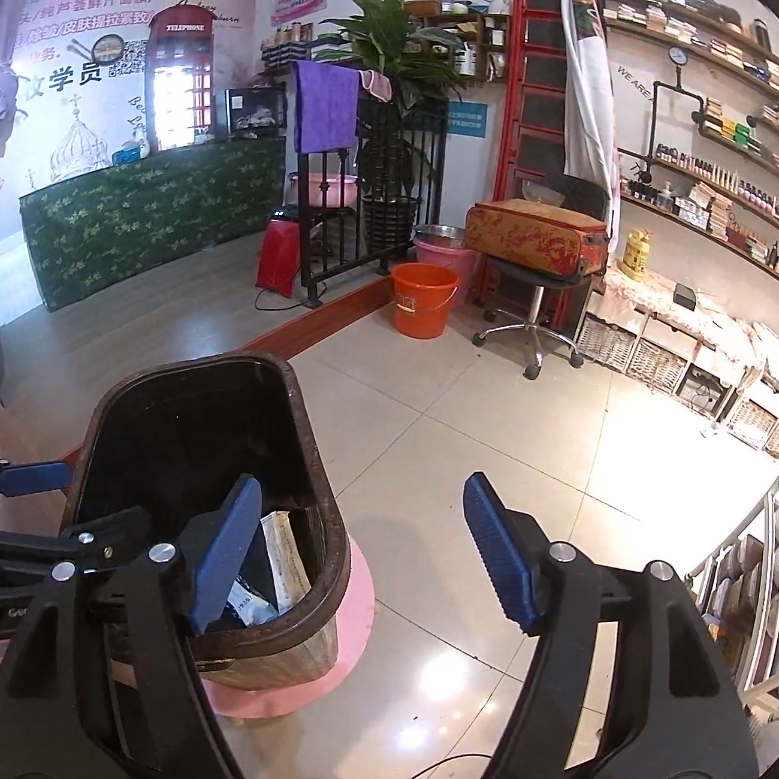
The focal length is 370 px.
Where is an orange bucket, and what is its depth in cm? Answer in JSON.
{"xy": [422, 299], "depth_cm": 142.7}
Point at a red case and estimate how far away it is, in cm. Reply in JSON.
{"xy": [536, 239], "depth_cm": 108.4}
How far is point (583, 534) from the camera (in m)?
0.803
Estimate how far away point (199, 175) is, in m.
1.911
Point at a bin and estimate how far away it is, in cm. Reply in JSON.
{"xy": [302, 455], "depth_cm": 25.7}
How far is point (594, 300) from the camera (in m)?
1.308
